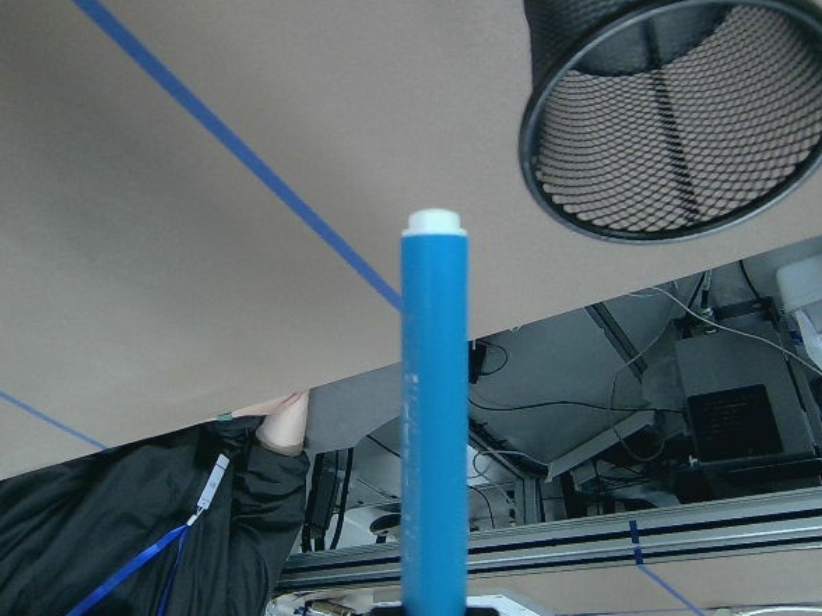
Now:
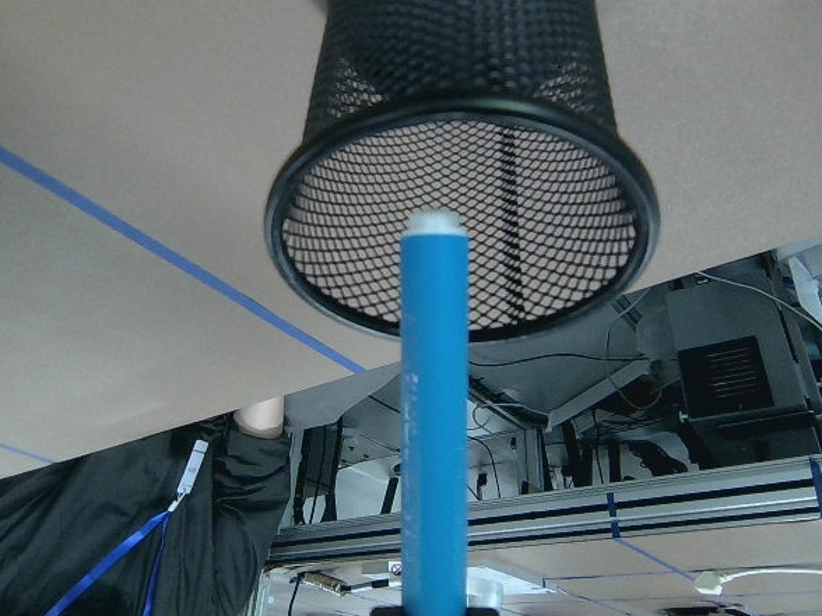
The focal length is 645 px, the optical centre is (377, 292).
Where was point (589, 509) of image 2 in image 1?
[609, 536]
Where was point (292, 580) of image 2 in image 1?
[298, 611]
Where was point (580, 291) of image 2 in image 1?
[756, 190]
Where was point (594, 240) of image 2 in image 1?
[769, 148]
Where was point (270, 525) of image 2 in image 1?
[283, 548]
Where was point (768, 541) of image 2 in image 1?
[789, 572]
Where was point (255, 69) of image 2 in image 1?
[442, 26]
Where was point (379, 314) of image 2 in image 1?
[574, 213]
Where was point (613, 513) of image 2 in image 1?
[635, 539]
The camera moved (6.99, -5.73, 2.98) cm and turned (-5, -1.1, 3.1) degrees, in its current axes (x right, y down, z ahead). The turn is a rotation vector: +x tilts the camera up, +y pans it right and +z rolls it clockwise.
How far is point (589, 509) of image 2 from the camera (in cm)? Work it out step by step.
Same point in image 1: (609, 536)
Lens distortion: small
Without the rotation = (609, 536) rotated by (5, 1.1, -3.1) degrees = (628, 462)
Parallax in y = 462 - 509 = -47 px
Pixels from centre = 462 - 292 = 170 px
Depth = (focal length * move down - pixels from centre * move ahead) / parallax = (645 * (-5.73) - 170 * 2.98) / (-47) = (-3695.85 - 506.6) / (-47) = -4202.45 / (-47) = 89.4 cm
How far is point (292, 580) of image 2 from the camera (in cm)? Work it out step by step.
Same point in image 1: (298, 611)
Lens distortion: small
Without the rotation = (298, 611) rotated by (5, 1.1, -3.1) degrees = (328, 546)
Parallax in x = 328 - 292 = 36 px
Pixels from centre = 328 - 377 = -49 px
Depth = (focal length * move right - pixels from centre * move ahead) / parallax = (645 * 6.99 - (-49) * 2.98) / 36 = (4508.55 - (-146.02)) / 36 = 4654.57 / 36 = 129.3 cm
